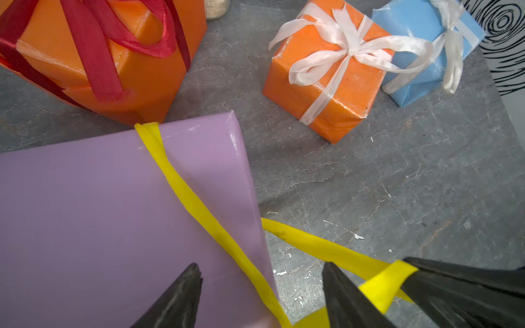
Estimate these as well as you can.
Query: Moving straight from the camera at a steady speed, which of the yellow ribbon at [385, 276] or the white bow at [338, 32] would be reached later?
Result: the white bow
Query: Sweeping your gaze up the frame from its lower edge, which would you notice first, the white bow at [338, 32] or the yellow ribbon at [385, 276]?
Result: the yellow ribbon
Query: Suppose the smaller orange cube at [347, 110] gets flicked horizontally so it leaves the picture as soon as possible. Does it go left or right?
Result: right
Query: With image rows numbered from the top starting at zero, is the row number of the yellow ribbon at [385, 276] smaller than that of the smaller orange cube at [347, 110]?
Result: no
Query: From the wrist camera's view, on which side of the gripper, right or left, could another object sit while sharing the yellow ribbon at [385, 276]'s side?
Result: right
